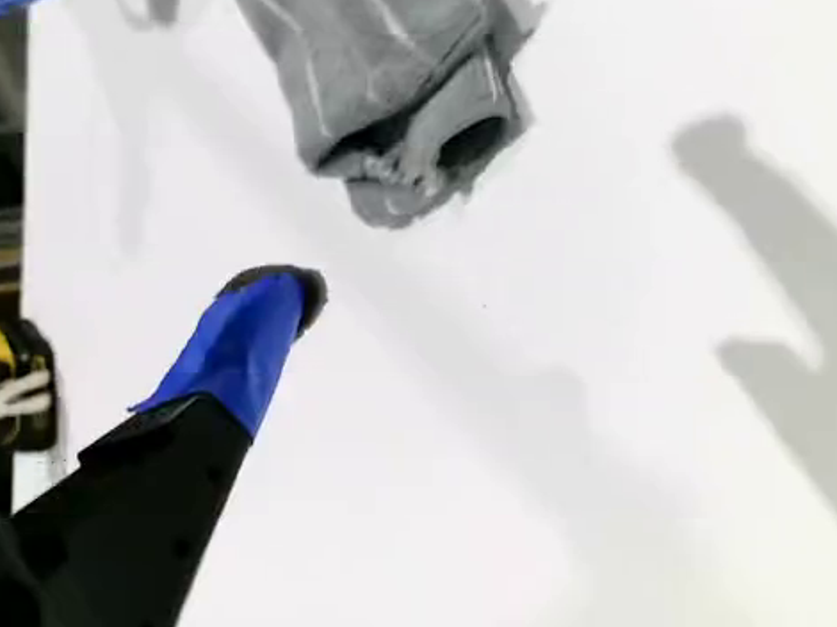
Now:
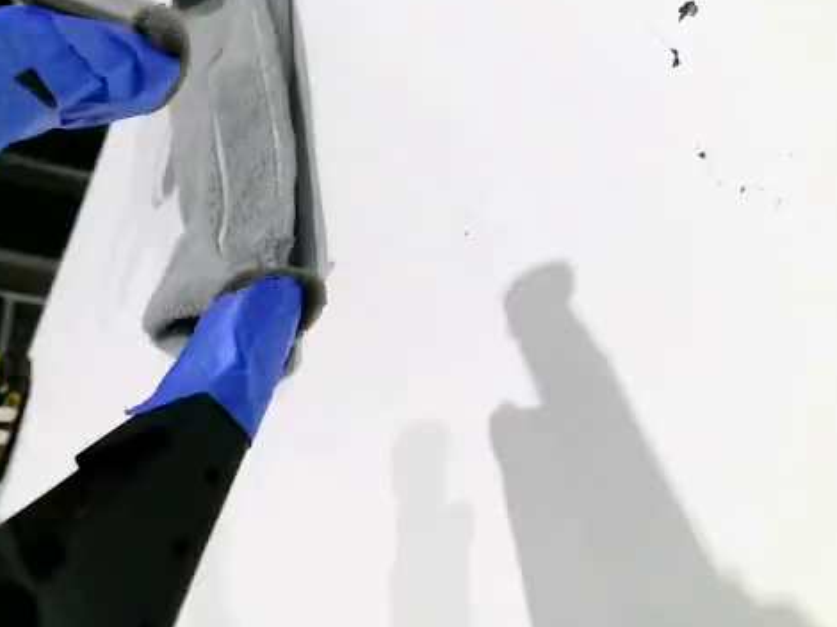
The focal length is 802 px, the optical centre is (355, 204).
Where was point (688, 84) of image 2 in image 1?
out of view
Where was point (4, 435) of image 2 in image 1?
[43, 400]
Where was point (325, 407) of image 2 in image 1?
[651, 208]
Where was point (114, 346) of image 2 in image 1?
[191, 263]
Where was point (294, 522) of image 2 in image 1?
[653, 323]
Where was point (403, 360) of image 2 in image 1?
[777, 127]
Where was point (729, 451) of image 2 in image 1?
out of view
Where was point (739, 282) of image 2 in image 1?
out of view
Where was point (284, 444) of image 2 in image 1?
[592, 261]
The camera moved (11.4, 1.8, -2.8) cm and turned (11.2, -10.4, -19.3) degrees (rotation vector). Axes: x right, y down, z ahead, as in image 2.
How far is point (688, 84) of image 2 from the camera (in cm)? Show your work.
In image 1: out of view, so can't triangulate
Depth: about 13.8 cm
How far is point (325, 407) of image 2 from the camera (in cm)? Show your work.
In image 1: (651, 208)
Lens distortion: small
With the camera's turn undone = (651, 208) rotated by (-11.2, 10.4, 19.3) degrees = (793, 510)
Shift in x = 793 - 325 = 468 px
Pixels from centre = 793 - 355 = 438 px
Depth = (focal length * move right - pixels from centre * move ahead) / shift = (802 * 11.4 - 438 * (-2.8)) / 468 = (9142.8 - (-1226.4)) / 468 = 10369.2 / 468 = 22.2 cm
